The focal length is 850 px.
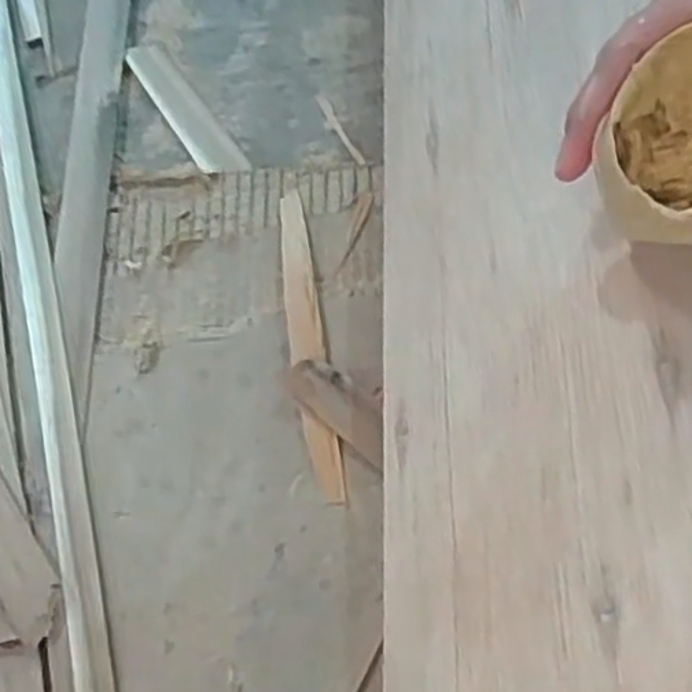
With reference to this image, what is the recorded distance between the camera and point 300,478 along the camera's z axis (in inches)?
14.71

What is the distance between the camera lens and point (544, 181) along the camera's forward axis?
332 millimetres

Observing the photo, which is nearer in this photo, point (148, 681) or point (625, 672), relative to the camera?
point (625, 672)

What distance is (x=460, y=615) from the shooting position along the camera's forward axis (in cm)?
28.5

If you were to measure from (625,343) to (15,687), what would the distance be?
268 mm

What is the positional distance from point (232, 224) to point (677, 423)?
0.253 meters

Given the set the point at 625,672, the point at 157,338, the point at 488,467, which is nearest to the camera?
the point at 625,672

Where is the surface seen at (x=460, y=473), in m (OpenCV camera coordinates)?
(0.042, 0.046, 0.308)

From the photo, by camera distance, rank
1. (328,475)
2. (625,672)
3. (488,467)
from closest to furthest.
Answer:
(625,672) → (488,467) → (328,475)

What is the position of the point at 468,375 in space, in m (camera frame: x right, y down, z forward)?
(0.047, 0.011, 0.323)

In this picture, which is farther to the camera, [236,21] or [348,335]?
[236,21]

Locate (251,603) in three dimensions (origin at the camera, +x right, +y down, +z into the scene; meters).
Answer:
(-0.039, 0.107, 0.349)

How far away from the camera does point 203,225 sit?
0.443 meters

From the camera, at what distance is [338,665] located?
339mm

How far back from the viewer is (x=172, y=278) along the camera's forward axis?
1.403 feet

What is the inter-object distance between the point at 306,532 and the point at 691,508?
16.4 centimetres

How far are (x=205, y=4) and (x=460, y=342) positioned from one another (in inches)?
12.04

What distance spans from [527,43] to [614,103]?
121mm

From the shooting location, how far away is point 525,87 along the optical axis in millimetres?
358

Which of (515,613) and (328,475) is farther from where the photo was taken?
(328,475)

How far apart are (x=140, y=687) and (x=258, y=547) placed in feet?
0.238

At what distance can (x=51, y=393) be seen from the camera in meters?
0.397

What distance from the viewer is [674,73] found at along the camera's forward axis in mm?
261
